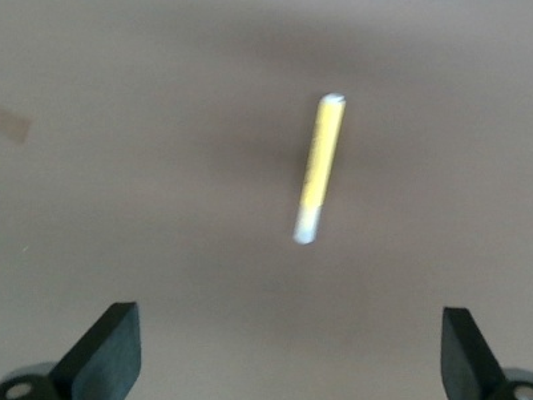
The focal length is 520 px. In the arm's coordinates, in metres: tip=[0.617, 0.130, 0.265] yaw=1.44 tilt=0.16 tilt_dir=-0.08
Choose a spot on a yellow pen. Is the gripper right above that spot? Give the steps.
Yellow pen: pixel (330, 112)
Where the gripper would land: (309, 111)
Gap right in the image ≈ 0.017 m
Gap up in the image ≈ 0.000 m
Image right, in the arm's axes = (cos(yaw), sin(yaw)) = (cos(1.44), sin(1.44)) = (0.130, 0.991)
Image up, in the arm's axes = (-sin(yaw), cos(yaw)) = (-0.991, 0.130)
Move = gap right × image right + gap up × image up = 0.017 × (0.130, 0.991) + 0.000 × (-0.991, 0.130) = (0.002, 0.017) m
Target = tip + move = (0.617, 0.130) + (0.002, 0.017) = (0.619, 0.147) m
Distance to move = √(0.002² + 0.017²) = 0.017 m
Lined up (within 0.02 m)? 0.017 < 0.02, so yes
